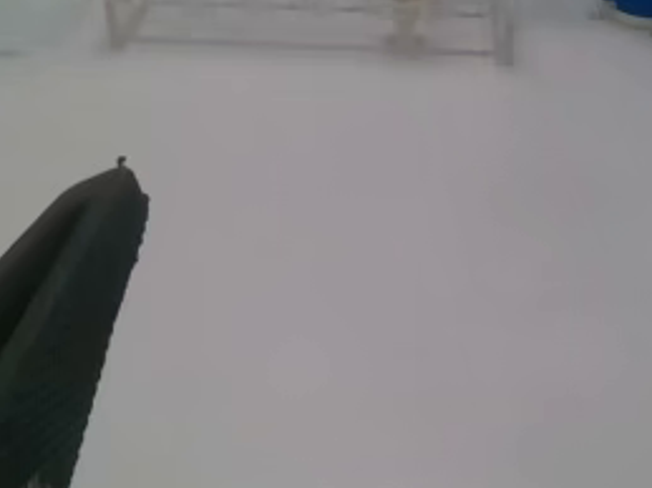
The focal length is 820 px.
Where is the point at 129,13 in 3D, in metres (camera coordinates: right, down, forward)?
(-0.117, -0.138, 0.500)

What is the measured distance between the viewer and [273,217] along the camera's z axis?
1.207ft

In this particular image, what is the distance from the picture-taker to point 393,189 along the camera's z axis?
1.257 feet

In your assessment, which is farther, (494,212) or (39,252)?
(494,212)

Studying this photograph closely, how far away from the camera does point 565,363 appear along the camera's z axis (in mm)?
298

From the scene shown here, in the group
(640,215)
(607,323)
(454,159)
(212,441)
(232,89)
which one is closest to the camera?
(212,441)

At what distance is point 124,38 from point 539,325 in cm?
31.6

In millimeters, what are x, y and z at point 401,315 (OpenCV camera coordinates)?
(30, 28, 320)

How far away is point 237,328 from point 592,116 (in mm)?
233

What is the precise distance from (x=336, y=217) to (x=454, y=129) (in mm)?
95

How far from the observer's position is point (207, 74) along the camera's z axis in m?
0.467

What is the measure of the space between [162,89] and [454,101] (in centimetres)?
16.0

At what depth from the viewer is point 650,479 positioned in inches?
10.23

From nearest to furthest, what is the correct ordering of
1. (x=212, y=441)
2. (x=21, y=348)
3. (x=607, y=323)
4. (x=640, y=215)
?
(x=21, y=348), (x=212, y=441), (x=607, y=323), (x=640, y=215)

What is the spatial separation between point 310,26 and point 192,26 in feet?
0.236

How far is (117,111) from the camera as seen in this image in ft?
1.443

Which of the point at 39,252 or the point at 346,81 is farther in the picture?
the point at 346,81

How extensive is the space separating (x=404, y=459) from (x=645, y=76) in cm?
30.3

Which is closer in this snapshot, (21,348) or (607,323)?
(21,348)

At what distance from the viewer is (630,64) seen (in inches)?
18.64

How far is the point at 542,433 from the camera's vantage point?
27.4 centimetres

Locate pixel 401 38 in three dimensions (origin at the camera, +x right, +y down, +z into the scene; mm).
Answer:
(46, -123, 486)

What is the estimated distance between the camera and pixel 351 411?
28.5 centimetres
